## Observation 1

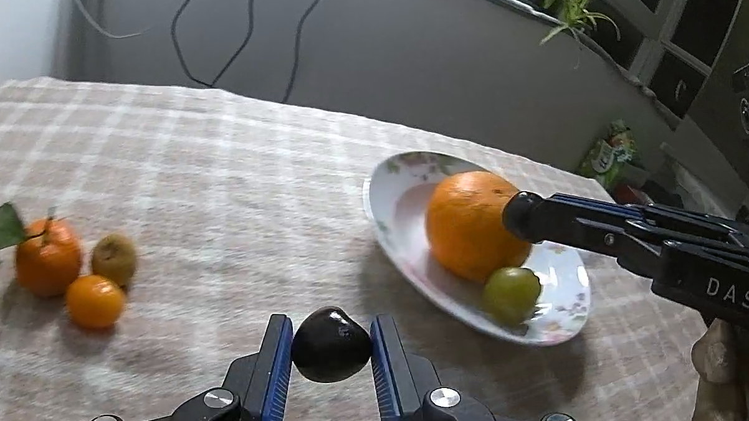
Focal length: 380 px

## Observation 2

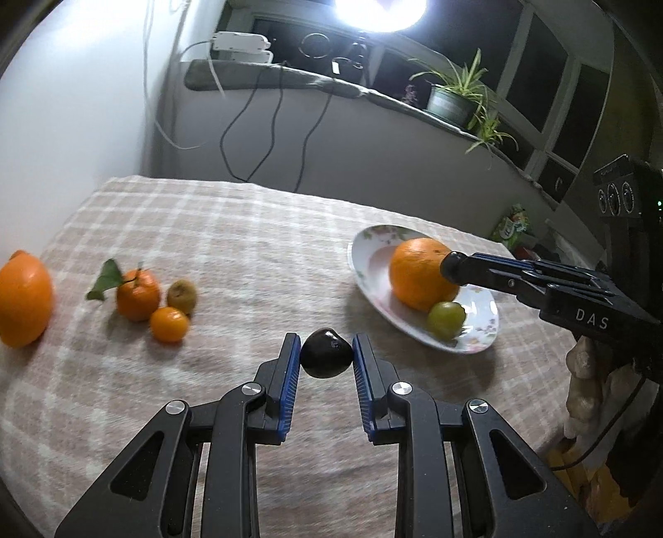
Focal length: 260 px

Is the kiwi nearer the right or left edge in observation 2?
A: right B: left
B
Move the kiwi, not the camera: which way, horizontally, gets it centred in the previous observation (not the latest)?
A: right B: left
A
